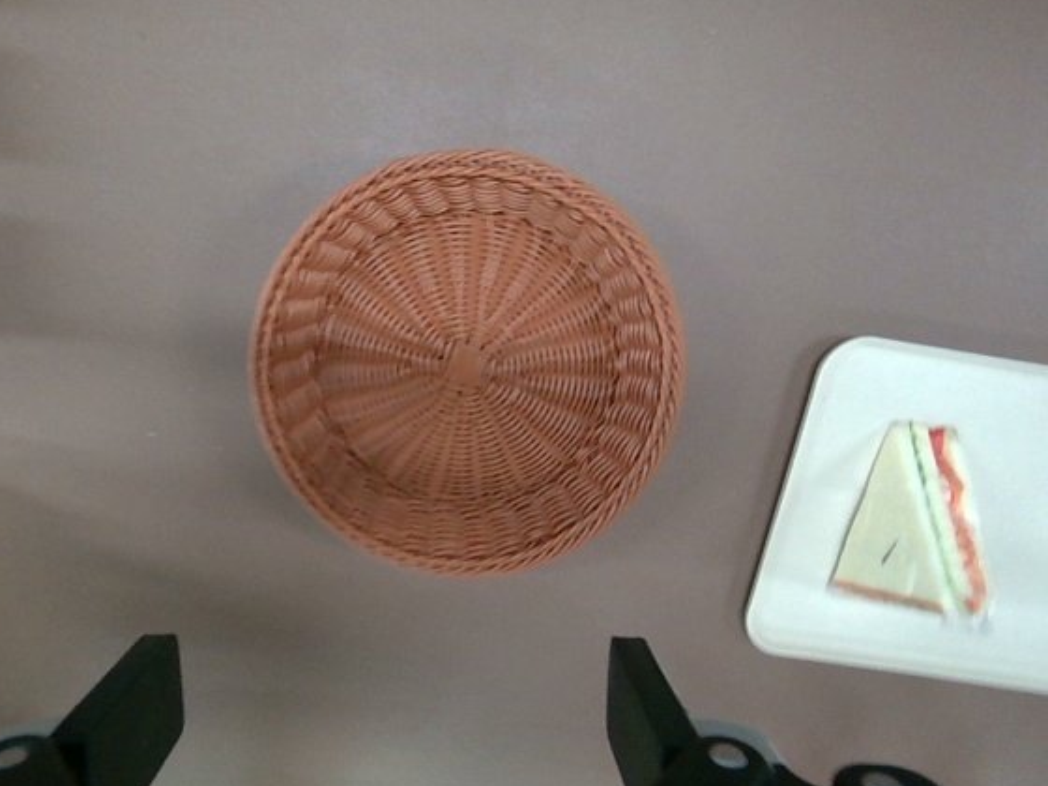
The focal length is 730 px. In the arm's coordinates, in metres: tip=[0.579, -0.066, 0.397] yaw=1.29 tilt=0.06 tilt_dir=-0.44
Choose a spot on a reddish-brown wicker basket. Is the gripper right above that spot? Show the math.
Reddish-brown wicker basket: at (468, 354)
Going straight down, the gripper lands at: (439, 372)
Gap right in the picture ≈ 0.022 m
Gap up in the picture ≈ 0.013 m
Picture right, in the arm's axes = (cos(yaw), sin(yaw)) = (cos(1.29), sin(1.29)) = (0.277, 0.961)
Picture up, in the arm's axes = (-sin(yaw), cos(yaw)) = (-0.961, 0.277)
Move = gap right × picture right + gap up × picture up = 0.022 × (0.277, 0.961) + 0.013 × (-0.961, 0.277) = (-0.006, 0.025) m
Target = tip + move = (0.579, -0.066) + (-0.006, 0.025) = (0.573, -0.041) m
Distance to move = √((-0.006)² + 0.025²) = 0.026 m
Lined up (within 0.02 m)? 0.026 ≥ 0.02, so no
